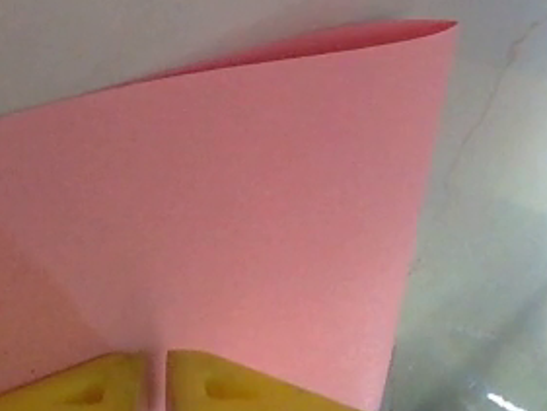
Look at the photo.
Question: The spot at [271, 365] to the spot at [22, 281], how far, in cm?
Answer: Around 5.5 cm.

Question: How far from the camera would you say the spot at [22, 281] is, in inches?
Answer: Around 2.9 in.

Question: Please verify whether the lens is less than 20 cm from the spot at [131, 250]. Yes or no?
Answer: Yes.

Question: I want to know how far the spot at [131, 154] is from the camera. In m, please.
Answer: Around 0.081 m.

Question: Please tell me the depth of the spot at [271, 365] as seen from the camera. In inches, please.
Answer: Around 4.8 in.

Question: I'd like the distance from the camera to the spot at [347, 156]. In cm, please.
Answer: Around 11.7 cm.

